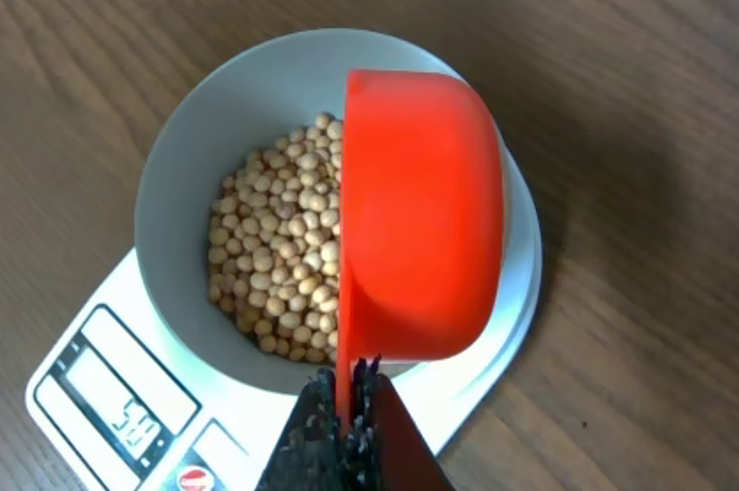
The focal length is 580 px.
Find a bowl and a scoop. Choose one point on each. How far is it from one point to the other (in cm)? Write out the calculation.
Bowl: at (278, 83), depth ~ 20.8 cm
Scoop: at (419, 170), depth ~ 9.9 cm
Gap in the image plane ~ 5.3 cm
Depth gap = 20.8 - 9.9 = 10.9 cm
Distance = sqrt(gap in the image plane**2 + depth gap**2) = sqrt(5.3**2 + 10.9**2) = 12.1 cm
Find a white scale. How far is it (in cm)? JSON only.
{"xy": [156, 426], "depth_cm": 23.5}
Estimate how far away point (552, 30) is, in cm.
26.5
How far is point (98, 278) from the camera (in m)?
0.282
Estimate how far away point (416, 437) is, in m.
0.075
